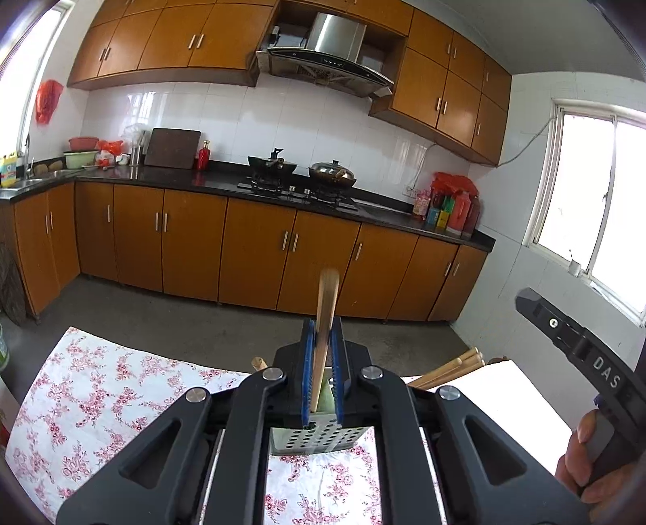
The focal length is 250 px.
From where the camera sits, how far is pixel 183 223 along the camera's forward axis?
3.921 ft

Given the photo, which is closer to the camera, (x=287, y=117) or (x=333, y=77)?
(x=333, y=77)

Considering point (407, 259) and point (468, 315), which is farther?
point (468, 315)

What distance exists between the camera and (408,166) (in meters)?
1.86

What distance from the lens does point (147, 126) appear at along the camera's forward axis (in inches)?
52.81

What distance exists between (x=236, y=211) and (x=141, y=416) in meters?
1.12

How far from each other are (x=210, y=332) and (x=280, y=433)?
119.7 cm

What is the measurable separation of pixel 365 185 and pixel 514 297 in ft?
4.70

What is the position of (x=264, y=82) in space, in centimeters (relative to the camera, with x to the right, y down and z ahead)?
(-41.3, -128.6, 141.3)

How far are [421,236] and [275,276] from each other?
3.092ft

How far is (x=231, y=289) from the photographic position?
56.06 inches

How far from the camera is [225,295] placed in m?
1.43

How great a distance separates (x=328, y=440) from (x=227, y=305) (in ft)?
4.64

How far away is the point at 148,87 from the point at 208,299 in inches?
67.95

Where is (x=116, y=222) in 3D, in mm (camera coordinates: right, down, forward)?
(-1218, -237, 1093)

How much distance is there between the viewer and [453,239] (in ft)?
5.14

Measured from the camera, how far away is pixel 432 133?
5.014 feet

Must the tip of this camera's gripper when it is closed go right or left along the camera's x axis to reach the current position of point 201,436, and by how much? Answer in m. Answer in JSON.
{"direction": "left", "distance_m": 0.034}

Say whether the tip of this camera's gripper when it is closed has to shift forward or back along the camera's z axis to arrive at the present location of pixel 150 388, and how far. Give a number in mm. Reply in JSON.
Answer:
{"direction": "forward", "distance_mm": 158}

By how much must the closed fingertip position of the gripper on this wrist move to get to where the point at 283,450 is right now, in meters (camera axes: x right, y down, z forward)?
(-0.053, 0.224, 0.138)

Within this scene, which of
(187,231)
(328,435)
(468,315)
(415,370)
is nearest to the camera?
(328,435)

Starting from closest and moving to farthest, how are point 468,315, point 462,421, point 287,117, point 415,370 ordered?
point 462,421, point 415,370, point 287,117, point 468,315

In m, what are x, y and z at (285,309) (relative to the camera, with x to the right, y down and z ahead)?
(-0.236, 0.301, 1.560)

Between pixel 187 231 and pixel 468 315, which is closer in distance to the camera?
pixel 187 231

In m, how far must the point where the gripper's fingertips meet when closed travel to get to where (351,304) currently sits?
1.53

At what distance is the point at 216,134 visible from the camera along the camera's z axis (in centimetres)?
150.3

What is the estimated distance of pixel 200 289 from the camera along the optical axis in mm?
1385
